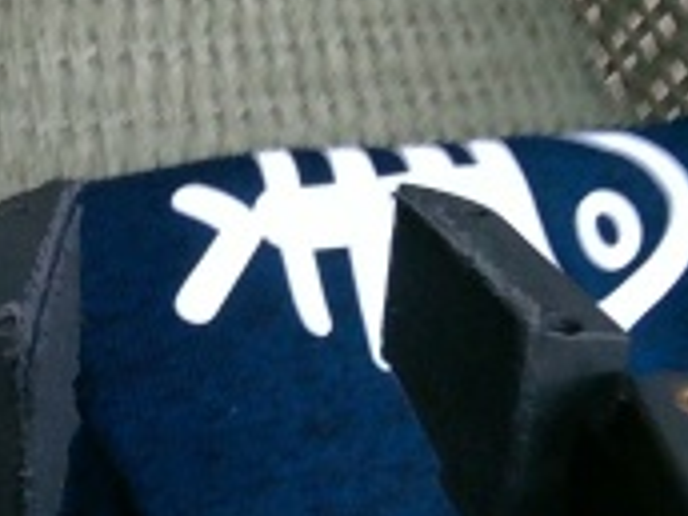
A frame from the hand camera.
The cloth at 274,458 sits 18.6 cm from the camera.
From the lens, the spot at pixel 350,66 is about 31.4 cm away.
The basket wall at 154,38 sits 29.5 cm from the camera.
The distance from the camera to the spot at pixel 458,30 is 33.5 cm.
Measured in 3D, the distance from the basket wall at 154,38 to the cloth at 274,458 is 16.9 cm.
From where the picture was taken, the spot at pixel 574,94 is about 33.6 cm away.
